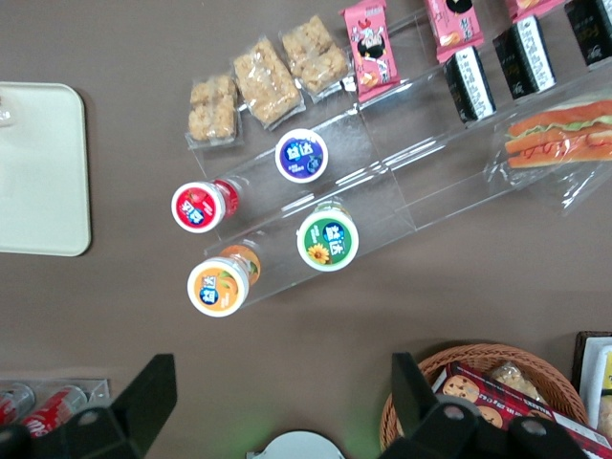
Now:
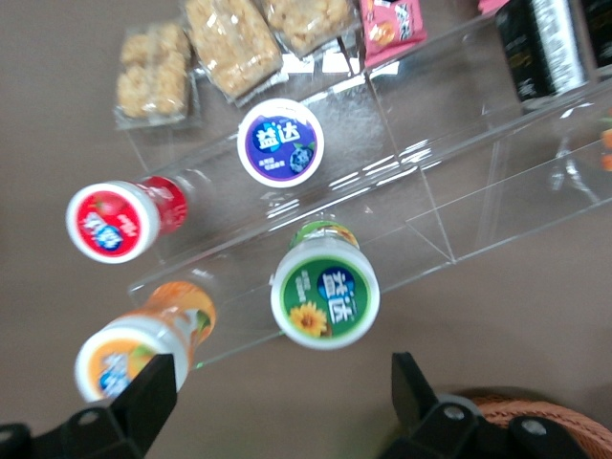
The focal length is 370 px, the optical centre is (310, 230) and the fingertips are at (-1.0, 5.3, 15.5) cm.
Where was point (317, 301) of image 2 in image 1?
[323, 243]
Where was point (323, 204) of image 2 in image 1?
[329, 193]
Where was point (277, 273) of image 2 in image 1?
[301, 227]
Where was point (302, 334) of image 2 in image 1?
[315, 262]
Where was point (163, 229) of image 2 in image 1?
[226, 212]
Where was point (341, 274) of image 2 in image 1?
[336, 226]
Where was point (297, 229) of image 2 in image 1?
[311, 210]
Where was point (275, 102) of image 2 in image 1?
[298, 130]
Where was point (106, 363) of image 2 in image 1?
[205, 281]
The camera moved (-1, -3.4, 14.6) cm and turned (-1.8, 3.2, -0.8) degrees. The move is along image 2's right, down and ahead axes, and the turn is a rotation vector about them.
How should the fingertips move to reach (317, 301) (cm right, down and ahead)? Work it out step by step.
In image 1: (323, 243)
Lens distortion: small
With the camera's turn undone = (323, 243) rotated by (1.8, -3.2, 0.8) degrees = (302, 231)
Shift in y = 231 - 301 = -70 px
Pixels from centre = 231 - 230 = 1 px
Depth = (focal length × move down - pixels from centre × move ahead) / shift = (370 × (-3.4) - 1 × 14.6) / (-70) = (-1258 - 14.6) / (-70) = -1272.6 / (-70) = 18.2 cm
Right of the camera = (x - centre x) × depth / focal length = (317 - 310) × 18.2 / 370 = 0.3 cm
Down from the camera = (y - centre y) × depth / focal length = (301 - 230) × 18.2 / 370 = 3.5 cm
From the fingertips = (right, down, depth) - fingertips = (0.3, 3.5, 18.2) - (-1.0, 5.3, 15.5) = (1.3, -1.8, 2.7) cm
Is that point where the fingertips would close? no
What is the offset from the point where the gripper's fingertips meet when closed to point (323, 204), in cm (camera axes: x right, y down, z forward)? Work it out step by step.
In image 1: (329, 193)
Lens distortion: small, but the parallax is too slight for a reliable depth
Depth ≈ 26.7 cm
Right of the camera = (x - centre x) × depth / focal length = (323 - 310) × 26.7 / 370 = 0.9 cm
Down from the camera = (y - centre y) × depth / focal length = (204 - 230) × 26.7 / 370 = -1.9 cm
From the fingertips = (right, down, depth) - fingertips = (0.9, -1.9, 26.7) - (-1.0, 5.3, 15.5) = (1.9, -7.2, 11.2) cm
Is that point where the fingertips would close? no
